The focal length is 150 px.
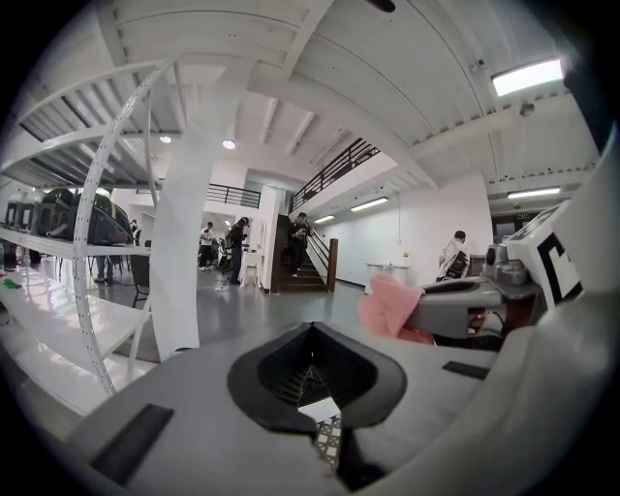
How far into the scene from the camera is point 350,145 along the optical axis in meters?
3.237

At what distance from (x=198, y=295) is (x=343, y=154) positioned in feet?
15.226

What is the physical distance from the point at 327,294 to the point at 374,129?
311.5 centimetres

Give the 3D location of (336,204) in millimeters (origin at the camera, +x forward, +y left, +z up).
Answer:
(4231, -858, 1315)

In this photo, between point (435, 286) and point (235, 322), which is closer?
point (435, 286)

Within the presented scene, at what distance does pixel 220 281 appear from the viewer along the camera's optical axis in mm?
3099

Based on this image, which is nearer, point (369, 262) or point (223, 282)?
point (223, 282)

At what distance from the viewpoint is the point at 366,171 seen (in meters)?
2.596

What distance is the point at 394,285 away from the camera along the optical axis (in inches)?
5.14

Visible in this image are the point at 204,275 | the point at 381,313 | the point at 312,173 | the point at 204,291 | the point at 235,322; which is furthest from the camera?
the point at 312,173

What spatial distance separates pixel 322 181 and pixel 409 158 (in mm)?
3164

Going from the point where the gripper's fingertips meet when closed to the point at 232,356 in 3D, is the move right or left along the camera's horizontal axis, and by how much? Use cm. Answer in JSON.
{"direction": "left", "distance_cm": 63.5}

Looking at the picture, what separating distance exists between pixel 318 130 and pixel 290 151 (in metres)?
1.712

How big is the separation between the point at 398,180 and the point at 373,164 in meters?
0.789

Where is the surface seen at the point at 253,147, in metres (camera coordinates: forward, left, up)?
(5.170, 2.283, 4.221)

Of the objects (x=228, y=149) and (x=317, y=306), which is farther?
(x=228, y=149)

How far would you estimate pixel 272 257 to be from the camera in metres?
2.832

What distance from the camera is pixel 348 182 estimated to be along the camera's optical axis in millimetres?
3116

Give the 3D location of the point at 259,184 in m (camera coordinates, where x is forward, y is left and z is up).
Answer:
(5.965, 2.161, 2.836)

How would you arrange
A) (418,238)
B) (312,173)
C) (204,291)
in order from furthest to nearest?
(312,173) > (418,238) > (204,291)

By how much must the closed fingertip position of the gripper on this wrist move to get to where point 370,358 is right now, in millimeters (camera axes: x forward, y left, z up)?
(-56, -20, 3)

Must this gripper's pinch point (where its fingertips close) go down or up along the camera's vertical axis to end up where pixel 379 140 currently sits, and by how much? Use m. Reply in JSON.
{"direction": "up", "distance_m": 1.455}

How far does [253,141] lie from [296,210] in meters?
3.339

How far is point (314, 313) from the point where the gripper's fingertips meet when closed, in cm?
225.0

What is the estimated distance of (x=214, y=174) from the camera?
5.086m

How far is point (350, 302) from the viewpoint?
2742 mm

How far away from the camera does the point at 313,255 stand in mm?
4333
